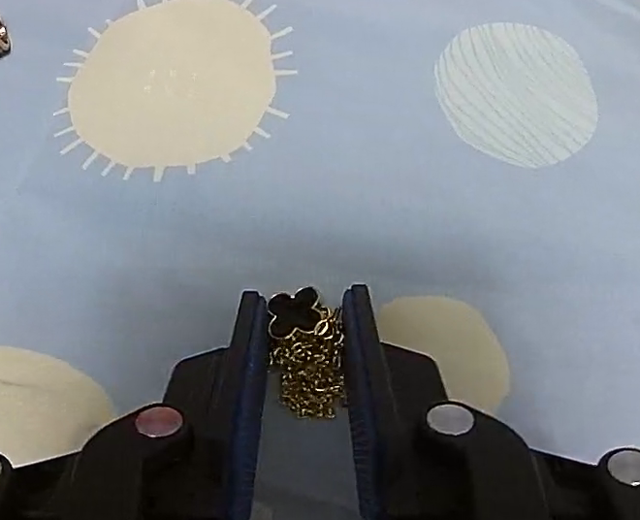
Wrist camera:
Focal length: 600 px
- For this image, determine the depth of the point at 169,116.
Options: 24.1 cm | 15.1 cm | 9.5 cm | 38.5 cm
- 15.1 cm
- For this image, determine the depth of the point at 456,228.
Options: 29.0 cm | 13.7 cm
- 13.7 cm
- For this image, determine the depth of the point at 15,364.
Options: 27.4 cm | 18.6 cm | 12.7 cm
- 12.7 cm
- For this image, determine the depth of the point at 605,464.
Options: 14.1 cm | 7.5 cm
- 7.5 cm
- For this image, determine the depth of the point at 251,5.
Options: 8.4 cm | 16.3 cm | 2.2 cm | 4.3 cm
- 16.3 cm
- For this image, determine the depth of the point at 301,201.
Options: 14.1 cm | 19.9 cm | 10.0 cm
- 14.1 cm
